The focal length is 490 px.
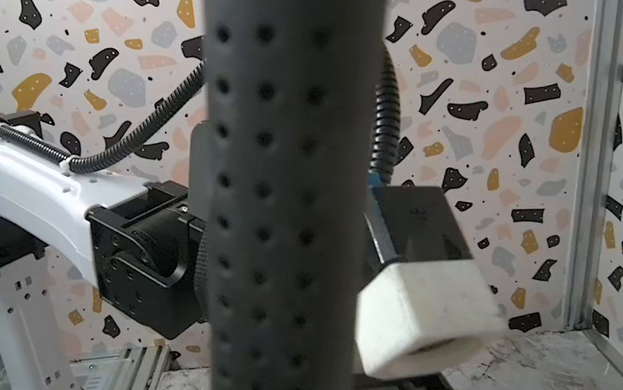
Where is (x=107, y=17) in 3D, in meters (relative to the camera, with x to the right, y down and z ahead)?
(-0.301, -0.240, 0.708)

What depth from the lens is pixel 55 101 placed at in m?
0.736

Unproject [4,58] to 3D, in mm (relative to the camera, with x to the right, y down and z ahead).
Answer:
(-462, -190, 711)

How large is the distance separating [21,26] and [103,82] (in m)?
0.134

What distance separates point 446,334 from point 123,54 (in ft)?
2.343

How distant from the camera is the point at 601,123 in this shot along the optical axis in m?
0.770

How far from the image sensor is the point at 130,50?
2.374 feet

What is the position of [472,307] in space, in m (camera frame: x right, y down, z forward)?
(0.042, 0.028, 0.133)

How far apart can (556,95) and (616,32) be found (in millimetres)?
103

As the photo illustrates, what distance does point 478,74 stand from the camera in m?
0.766

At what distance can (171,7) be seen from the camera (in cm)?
71.1

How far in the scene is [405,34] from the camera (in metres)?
0.747

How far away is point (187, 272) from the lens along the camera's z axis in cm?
26.1

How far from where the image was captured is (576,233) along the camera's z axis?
0.834 m

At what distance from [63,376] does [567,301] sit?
0.796m

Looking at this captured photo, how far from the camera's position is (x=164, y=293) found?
0.828 ft

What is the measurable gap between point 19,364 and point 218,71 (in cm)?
51.9

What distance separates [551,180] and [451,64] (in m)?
0.244
